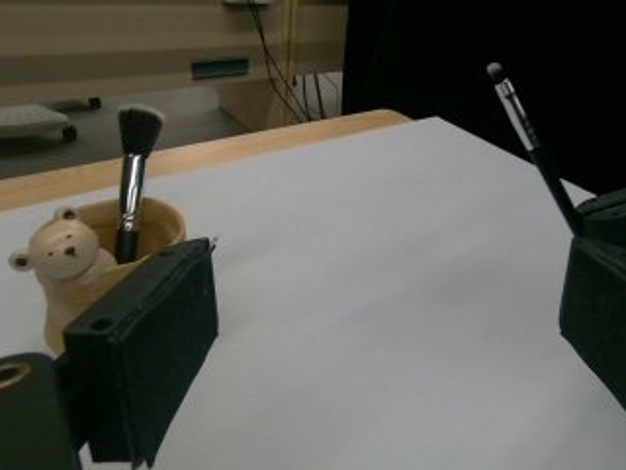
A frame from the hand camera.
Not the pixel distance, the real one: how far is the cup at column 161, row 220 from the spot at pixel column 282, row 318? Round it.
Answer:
about 0.10 m
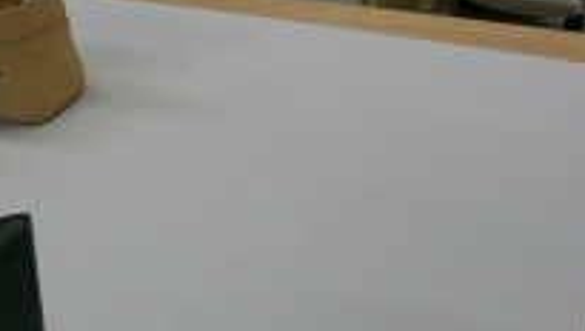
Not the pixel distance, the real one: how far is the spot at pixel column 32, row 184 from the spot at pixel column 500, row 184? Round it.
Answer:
about 0.25 m
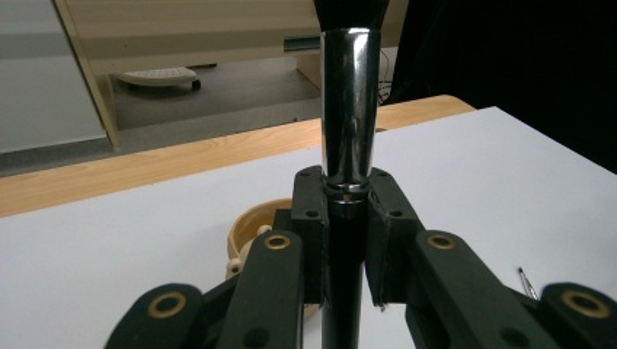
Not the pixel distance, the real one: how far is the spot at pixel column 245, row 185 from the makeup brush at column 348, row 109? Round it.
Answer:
about 0.30 m
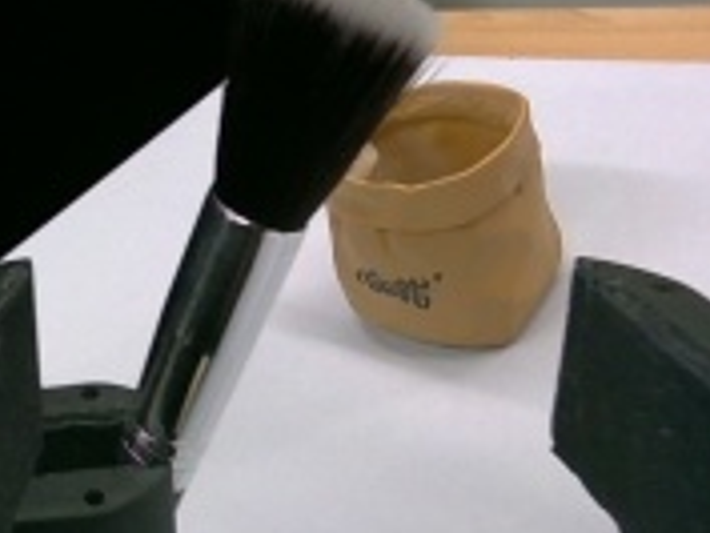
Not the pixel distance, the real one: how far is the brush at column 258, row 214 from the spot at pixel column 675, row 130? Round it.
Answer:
about 0.34 m
